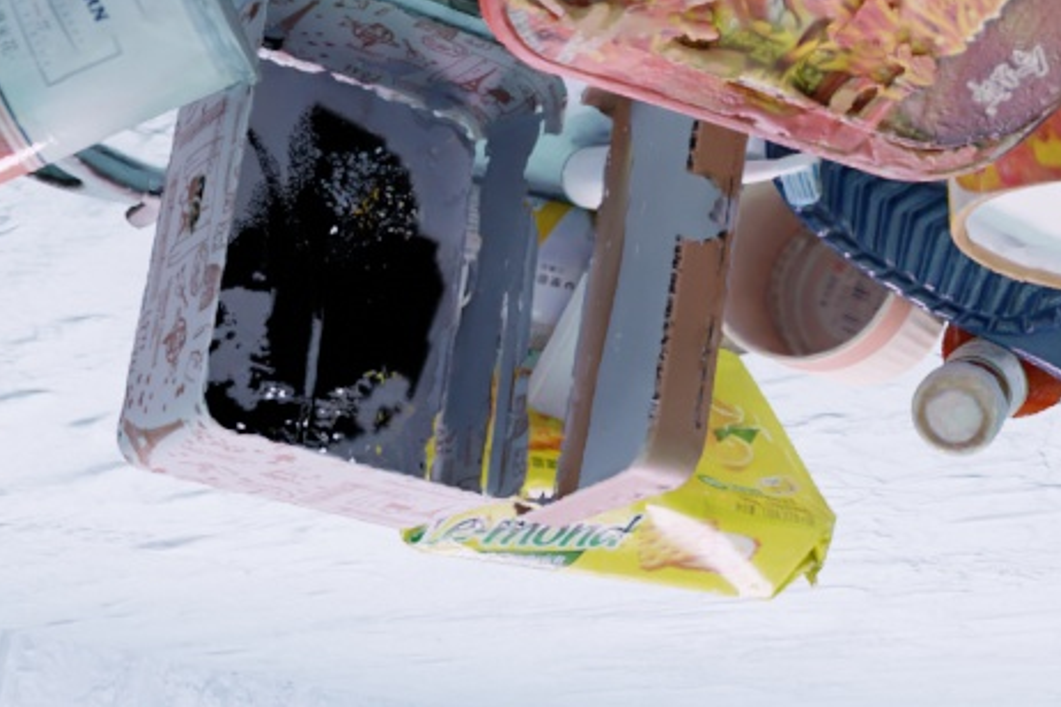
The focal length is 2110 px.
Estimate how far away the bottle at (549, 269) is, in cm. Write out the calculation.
Opposite edges: (370, 291), (550, 333)
True size across the view ~ 8.3 cm
Size in the image = sqrt((550 - 370)**2 + (333 - 291)**2) = 185 px
Distance from the camera = focal length * true size / size in the image = 2110 * 8.3 / 185 = 94.7 cm
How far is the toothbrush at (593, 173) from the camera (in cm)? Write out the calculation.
Opposite edges: (564, 196), (810, 156)
True size across the view ~ 9.2 cm
Size in the image = sqrt((810 - 564)**2 + (196 - 156)**2) = 249 px
Distance from the camera = focal length * true size / size in the image = 2110 * 9.2 / 249 = 78.0 cm
